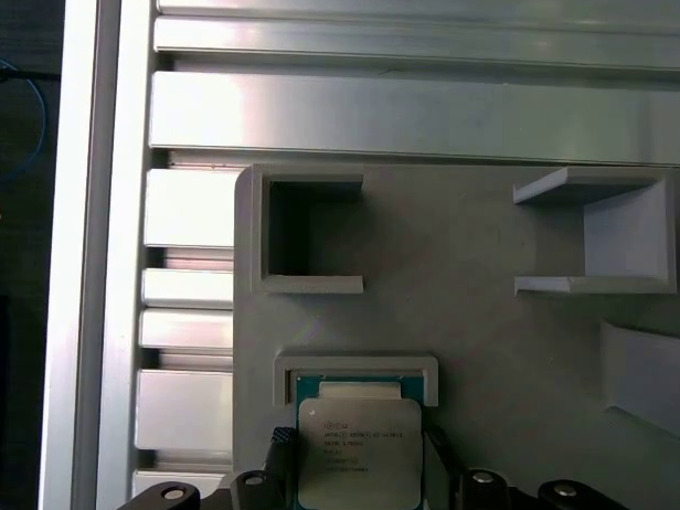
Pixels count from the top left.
### Please compute the straight-line distance between the cpu at pixel (357, 456) and the ribbed metal table at pixel (410, 109). I need it in cm. Round it.
13 cm.

### Please compute the straight-line distance between the grey plastic holder at pixel (487, 319) and the surface at (510, 216). I need it in cm. Round it.
4 cm.

### Please compute the straight-line distance between the surface at (180, 350) and the surface at (246, 298). I need it in cm. Round it.
4 cm.

### Please compute the straight-line distance between the surface at (564, 87) and the surface at (420, 307). I need it in cm. Round it.
11 cm.

### Please compute the straight-line distance between the surface at (488, 310) and the surface at (512, 359). I need it in cm. Round it.
2 cm.

